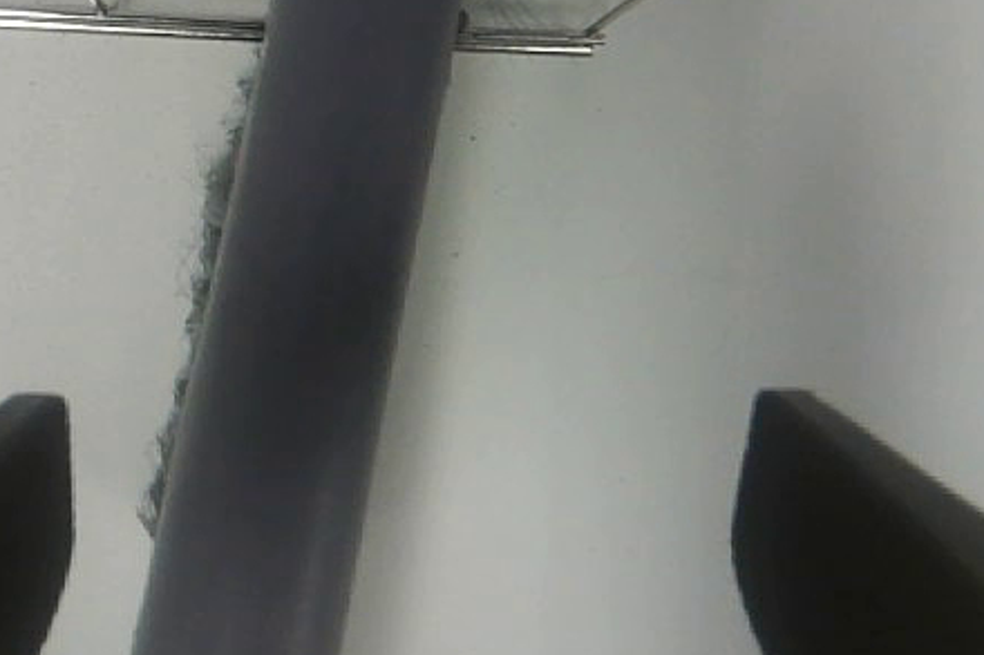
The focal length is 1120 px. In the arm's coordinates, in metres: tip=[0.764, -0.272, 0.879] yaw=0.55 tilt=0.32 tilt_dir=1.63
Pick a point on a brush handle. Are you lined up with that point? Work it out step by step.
Brush handle: pixel (267, 477)
Where the gripper would land: (361, 381)
Gap right in the picture ≈ -0.013 m
Gap up in the picture ≈ -0.012 m
Picture right, in the arm's axes = (cos(yaw), sin(yaw)) = (cos(0.55), sin(0.55)) = (0.853, 0.523)
Picture up, in the arm's axes = (-sin(yaw), cos(yaw)) = (-0.523, 0.853)
Move = gap right × picture right + gap up × picture up = -0.013 × (0.853, 0.523) + (-0.012) × (-0.523, 0.853) = (-0.005, -0.017) m
New position = tip + move = (0.764, -0.272) + (-0.005, -0.017) = (0.759, -0.289) m
Length of the move = √((-0.005)² + (-0.017)²) = 0.018 m
Lined up (within 0.02 m)? 0.018 < 0.02, so yes
